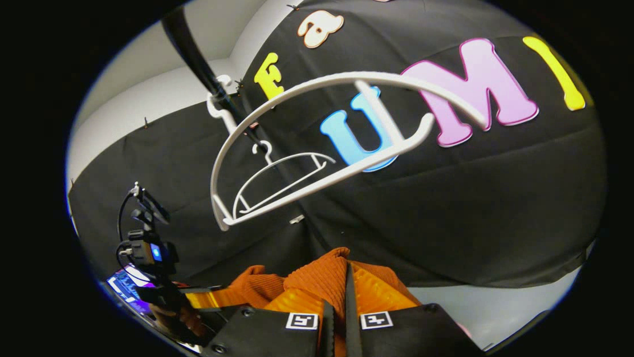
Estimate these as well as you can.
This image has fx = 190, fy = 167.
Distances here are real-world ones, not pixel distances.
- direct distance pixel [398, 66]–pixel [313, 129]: 50.0 cm
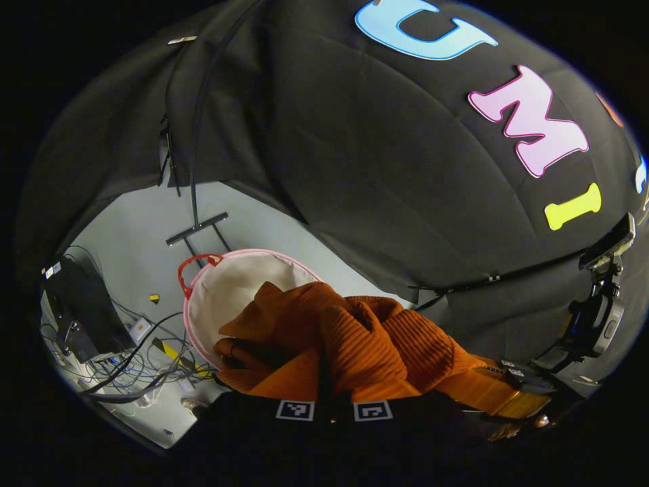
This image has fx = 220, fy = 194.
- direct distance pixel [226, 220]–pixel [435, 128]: 98.2 cm
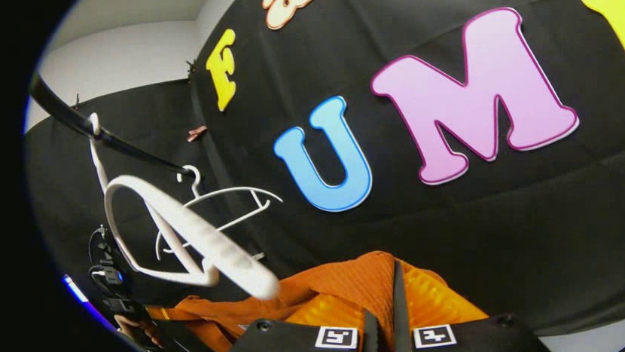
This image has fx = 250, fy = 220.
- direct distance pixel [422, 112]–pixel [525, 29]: 29.6 cm
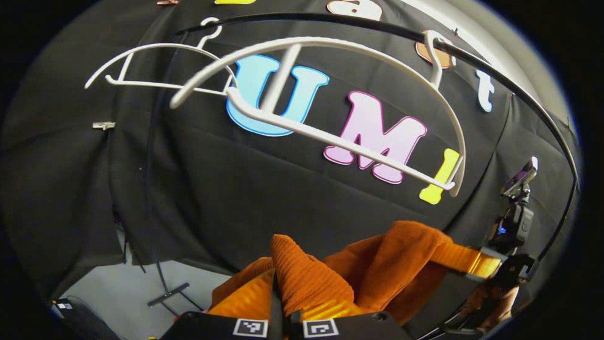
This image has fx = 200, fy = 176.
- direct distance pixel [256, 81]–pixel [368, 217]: 72.5 cm
